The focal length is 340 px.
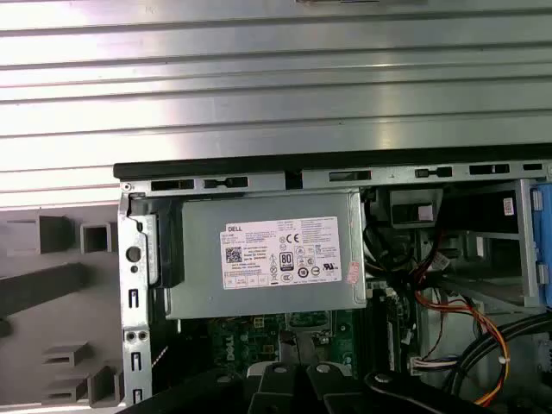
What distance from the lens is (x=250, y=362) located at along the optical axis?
35.7 cm

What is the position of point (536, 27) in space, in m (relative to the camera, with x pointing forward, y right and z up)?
(0.397, 0.305, 0.216)

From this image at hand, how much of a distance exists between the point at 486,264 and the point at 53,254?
0.48 metres

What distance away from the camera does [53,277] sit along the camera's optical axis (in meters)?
0.33

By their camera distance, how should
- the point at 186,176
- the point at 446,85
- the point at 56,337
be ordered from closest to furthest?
the point at 186,176
the point at 56,337
the point at 446,85

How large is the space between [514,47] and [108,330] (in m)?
0.57

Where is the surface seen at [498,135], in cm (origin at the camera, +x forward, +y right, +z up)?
(39.1, 25.8, 8.7)

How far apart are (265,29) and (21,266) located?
380 mm

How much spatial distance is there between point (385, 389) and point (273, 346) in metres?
0.28

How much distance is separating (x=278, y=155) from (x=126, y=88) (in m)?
0.26

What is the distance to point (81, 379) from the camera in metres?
0.36

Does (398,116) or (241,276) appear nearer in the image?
(241,276)

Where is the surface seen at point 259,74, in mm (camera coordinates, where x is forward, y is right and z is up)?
(389, -20, 156)

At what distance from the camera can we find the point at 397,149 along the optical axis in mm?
217

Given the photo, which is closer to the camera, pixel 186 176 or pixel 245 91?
pixel 186 176

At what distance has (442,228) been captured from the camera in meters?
0.32

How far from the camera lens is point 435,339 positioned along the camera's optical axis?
14.12 inches

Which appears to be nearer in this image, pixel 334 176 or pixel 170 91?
pixel 334 176

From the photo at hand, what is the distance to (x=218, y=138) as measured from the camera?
15.17 inches

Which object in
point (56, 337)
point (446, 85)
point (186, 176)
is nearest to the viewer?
point (186, 176)

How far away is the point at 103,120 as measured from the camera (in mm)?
383

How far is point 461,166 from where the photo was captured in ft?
0.72

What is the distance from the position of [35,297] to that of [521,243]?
0.39 metres
